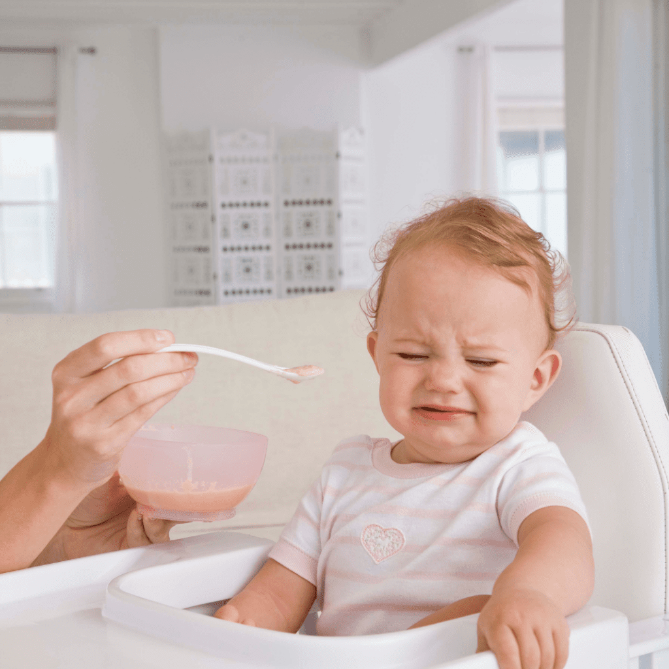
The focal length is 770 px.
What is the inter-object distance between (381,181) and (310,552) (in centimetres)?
582

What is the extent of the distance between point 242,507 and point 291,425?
0.73 feet

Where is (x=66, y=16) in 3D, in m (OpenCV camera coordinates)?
(-2.06, -2.45, 5.90)

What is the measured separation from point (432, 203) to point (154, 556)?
0.64 m

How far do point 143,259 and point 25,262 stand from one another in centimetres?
98

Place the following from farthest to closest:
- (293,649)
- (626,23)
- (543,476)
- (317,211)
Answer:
(317,211)
(626,23)
(543,476)
(293,649)

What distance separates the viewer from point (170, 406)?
5.45 feet

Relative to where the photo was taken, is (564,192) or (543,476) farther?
(564,192)

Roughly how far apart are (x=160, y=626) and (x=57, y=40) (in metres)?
6.54

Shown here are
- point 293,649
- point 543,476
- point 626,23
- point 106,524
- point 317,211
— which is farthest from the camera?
point 317,211

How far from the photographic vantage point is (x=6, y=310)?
6273 mm

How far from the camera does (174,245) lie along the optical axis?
6.30m

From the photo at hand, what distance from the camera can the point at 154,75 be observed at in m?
6.32

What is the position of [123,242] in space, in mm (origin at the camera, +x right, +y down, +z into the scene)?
(-1760, -772, 6410)

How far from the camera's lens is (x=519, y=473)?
81cm

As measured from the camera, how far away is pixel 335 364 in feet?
5.74

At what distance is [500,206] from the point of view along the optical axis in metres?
1.04

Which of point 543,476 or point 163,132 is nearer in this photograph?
point 543,476

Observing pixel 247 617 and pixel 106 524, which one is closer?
pixel 247 617

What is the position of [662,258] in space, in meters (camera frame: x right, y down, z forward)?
(1.45, -0.34, 3.40)

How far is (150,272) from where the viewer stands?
641 cm

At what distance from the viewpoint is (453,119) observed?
6.60 meters

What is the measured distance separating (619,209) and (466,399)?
2.84 metres
